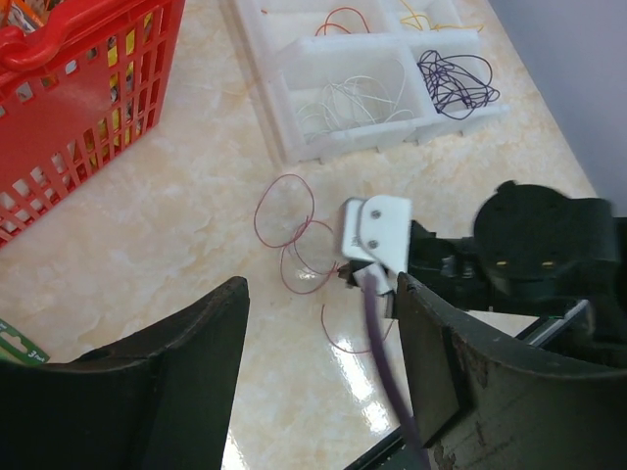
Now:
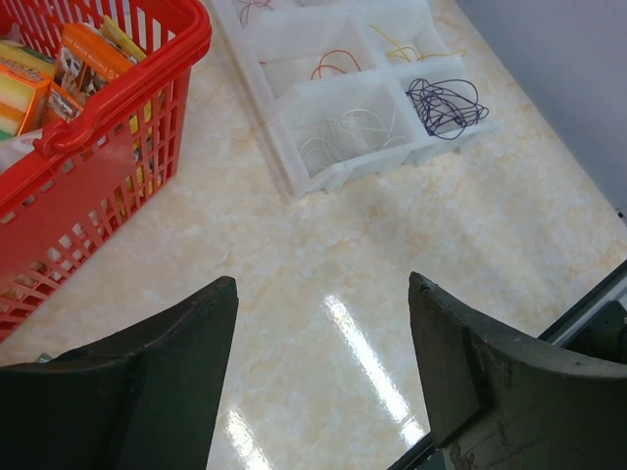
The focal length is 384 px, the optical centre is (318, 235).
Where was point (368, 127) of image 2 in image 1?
[372, 97]
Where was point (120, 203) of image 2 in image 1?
[91, 150]
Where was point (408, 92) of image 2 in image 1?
[418, 63]
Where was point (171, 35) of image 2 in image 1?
out of view
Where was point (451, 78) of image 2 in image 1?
[465, 53]
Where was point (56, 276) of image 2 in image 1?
[9, 227]
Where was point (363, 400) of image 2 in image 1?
[342, 385]
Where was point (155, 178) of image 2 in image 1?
[133, 126]
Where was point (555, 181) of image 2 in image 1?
[553, 176]
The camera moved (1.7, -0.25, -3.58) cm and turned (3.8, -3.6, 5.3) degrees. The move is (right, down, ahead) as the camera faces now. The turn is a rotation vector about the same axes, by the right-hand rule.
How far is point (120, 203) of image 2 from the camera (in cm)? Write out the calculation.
Match in image 1: (91, 150)
Lens distortion: small
With the camera's turn undone = (91, 150) rotated by (-3.8, 3.6, -5.3) degrees = (119, 198)
Parallax in y = 198 - 203 = -5 px, too small to triangulate
Estimated depth ≈ 39.5 cm
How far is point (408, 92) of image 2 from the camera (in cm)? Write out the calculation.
Match in image 1: (418, 63)
Lens distortion: small
With the camera's turn undone = (418, 63) rotated by (-3.8, 3.6, -5.3) degrees = (426, 81)
Parallax in x = 426 - 408 = 18 px
Pixels from centre = 426 - 318 = 108 px
Depth = (focal length × move right - pixels from centre × move ahead) / parallax = (384 × 1.7 - 108 × (-3.58)) / 18 = (652.8 - (-386.64)) / 18 = 1039.44 / 18 = 57.7 cm
